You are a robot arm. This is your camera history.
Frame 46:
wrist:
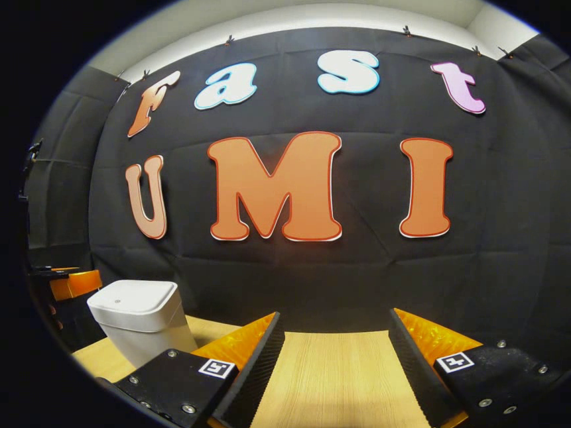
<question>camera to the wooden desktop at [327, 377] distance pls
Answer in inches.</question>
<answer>14.5</answer>
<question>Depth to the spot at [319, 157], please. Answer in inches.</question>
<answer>21.0</answer>
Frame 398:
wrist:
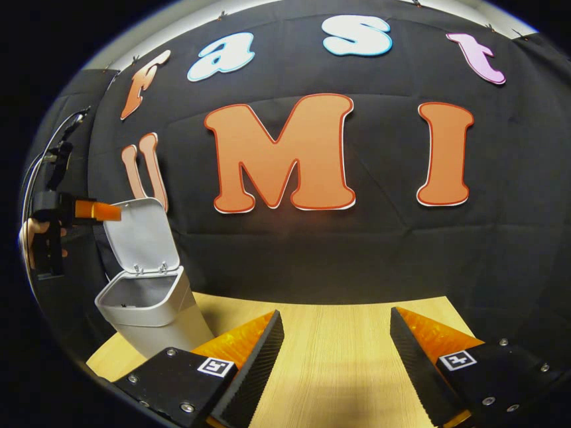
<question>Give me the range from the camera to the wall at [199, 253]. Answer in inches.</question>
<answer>24.5</answer>
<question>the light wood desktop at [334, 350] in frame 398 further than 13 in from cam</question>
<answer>yes</answer>
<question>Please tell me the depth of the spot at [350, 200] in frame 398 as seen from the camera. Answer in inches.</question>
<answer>17.8</answer>
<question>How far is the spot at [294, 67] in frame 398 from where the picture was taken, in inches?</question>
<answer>15.2</answer>
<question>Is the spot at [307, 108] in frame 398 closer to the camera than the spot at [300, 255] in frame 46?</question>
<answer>yes</answer>
